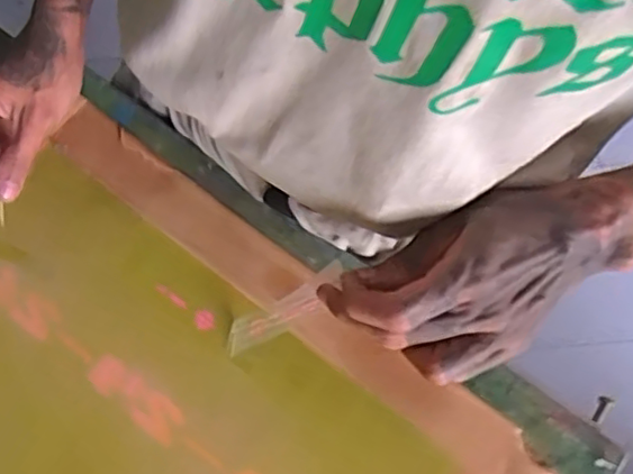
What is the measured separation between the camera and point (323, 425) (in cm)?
44.3

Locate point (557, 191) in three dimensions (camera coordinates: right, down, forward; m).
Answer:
(0.129, -0.026, 0.420)

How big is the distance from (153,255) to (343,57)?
22.9 centimetres

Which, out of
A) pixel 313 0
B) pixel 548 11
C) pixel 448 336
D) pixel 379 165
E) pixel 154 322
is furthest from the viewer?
pixel 154 322

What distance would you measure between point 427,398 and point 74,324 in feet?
0.783

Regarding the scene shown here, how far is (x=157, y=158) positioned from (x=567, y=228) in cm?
27.0

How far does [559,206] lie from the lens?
414 mm

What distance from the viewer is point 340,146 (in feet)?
1.174

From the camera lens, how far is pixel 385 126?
0.326m

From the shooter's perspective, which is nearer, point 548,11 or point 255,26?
point 548,11

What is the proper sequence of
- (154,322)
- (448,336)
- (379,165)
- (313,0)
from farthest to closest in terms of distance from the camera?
(154,322), (448,336), (379,165), (313,0)

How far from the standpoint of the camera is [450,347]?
0.391 m

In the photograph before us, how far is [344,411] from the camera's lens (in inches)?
17.76

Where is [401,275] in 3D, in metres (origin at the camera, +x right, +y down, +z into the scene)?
(0.045, 0.022, 0.408)

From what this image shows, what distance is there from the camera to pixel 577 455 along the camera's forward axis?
47.7 centimetres

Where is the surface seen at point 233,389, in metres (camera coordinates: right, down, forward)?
(-0.056, 0.100, 0.433)

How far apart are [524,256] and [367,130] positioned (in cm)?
12.0

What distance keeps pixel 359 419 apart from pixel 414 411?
3.6 cm

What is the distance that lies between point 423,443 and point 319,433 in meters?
0.065

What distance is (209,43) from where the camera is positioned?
329 millimetres

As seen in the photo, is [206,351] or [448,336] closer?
[448,336]

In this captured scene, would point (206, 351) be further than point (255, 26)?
Yes

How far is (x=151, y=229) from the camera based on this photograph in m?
0.478
